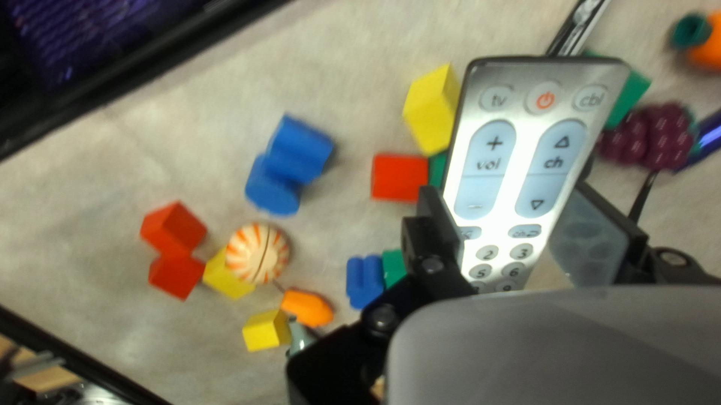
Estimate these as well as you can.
### Measure how far pixel (561, 27) and the remote at (518, 172) are from each other.
About 6.4 inches.

### Between pixel (177, 291) and pixel (328, 189), what's the distance?
About 7.0 inches.

### Tell me the distance from the camera to the remote at (518, 172).
About 5.6 inches.

### What's the 3D distance pixel (562, 284) to pixel (258, 285)?
About 13.1 inches.

### What's the depth to pixel (561, 27)?
About 9.8 inches.

